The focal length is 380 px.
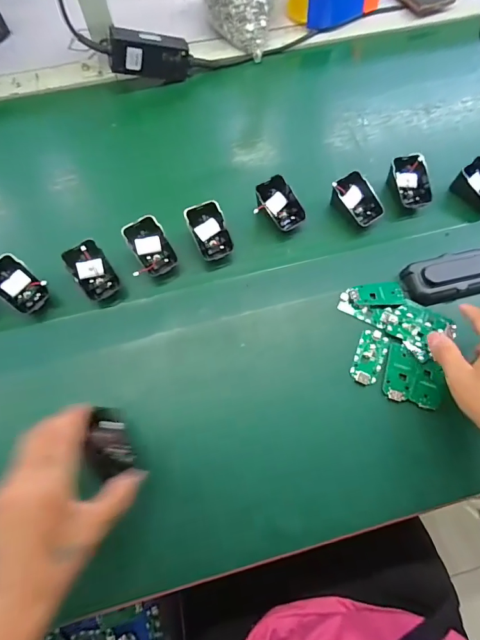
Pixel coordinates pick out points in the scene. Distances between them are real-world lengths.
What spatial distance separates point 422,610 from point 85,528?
1.684ft

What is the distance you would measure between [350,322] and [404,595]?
429mm

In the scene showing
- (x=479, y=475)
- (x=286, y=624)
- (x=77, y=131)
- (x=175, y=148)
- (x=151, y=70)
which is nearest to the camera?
(x=479, y=475)

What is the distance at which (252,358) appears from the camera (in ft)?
1.438

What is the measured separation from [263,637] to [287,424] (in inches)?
10.59

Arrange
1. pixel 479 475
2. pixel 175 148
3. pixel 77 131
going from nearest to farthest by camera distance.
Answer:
1. pixel 479 475
2. pixel 77 131
3. pixel 175 148

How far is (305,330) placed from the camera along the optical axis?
0.439 metres

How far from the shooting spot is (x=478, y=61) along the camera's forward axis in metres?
0.633

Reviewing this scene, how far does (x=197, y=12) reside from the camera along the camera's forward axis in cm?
67.5

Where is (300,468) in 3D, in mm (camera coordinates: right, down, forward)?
(66, 162, 415)

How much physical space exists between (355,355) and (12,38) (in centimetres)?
77.6

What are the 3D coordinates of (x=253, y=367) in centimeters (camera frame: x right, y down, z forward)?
(1.6, 5.4, 43.8)

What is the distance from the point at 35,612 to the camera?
0.872 feet

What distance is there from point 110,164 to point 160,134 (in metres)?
0.104

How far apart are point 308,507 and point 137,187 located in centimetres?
59.2

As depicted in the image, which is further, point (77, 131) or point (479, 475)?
point (77, 131)

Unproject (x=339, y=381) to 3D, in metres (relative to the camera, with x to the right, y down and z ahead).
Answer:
(0.110, 0.069, 0.425)

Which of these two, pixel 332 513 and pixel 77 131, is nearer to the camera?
pixel 332 513

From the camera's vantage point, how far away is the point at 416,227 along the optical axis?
52.0cm

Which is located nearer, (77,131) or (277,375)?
(277,375)

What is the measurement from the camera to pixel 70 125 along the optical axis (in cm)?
63.2

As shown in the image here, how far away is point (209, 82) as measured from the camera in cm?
67.3

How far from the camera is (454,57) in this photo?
2.135 ft
